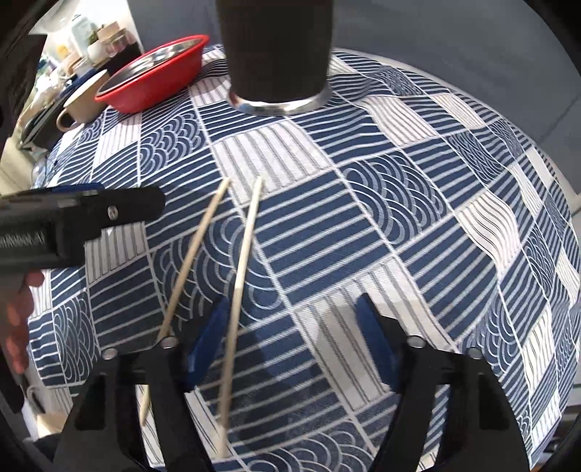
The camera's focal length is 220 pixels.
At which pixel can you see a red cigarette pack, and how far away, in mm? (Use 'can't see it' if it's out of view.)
can't see it
Which is farther from the spot the photo was taken from, the point at (155, 127) or the point at (322, 379)?
The point at (155, 127).
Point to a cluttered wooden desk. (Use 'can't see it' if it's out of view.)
can't see it
What is the depth value of the patterned table located at (418, 225), in mm? (Use 'can't see it' if it's out of view.)
141 mm.
